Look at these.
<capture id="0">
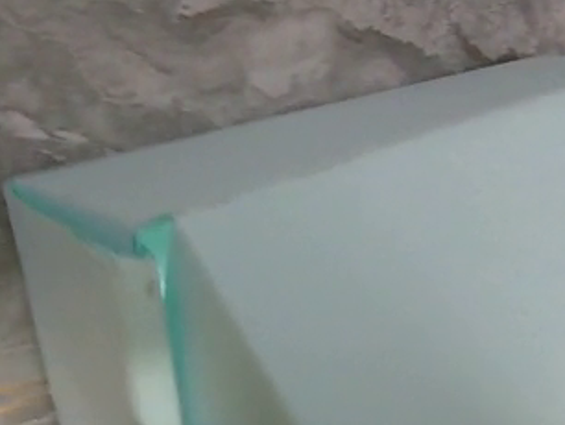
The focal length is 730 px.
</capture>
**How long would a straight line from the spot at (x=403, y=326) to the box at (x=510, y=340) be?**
1.8 cm

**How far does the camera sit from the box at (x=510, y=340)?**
10.0 cm

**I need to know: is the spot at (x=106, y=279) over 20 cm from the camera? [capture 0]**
No

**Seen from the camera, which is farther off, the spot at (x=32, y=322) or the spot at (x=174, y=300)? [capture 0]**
The spot at (x=32, y=322)

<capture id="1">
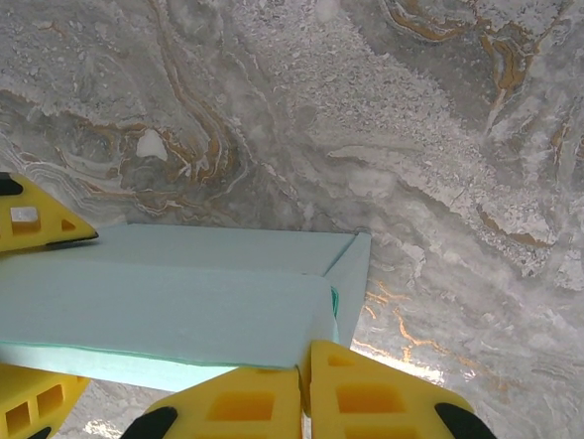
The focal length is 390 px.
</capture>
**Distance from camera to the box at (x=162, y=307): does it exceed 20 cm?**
No

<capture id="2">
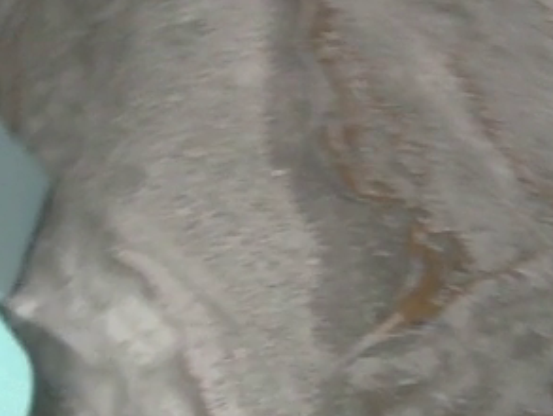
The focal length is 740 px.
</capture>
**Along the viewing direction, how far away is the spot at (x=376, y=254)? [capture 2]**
22.7 cm

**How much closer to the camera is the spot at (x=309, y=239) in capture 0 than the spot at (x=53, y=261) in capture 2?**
14.3 cm

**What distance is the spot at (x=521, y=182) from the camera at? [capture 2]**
23.0 cm

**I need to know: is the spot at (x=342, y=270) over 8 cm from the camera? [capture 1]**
Yes

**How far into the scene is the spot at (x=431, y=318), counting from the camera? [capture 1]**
20.7 cm

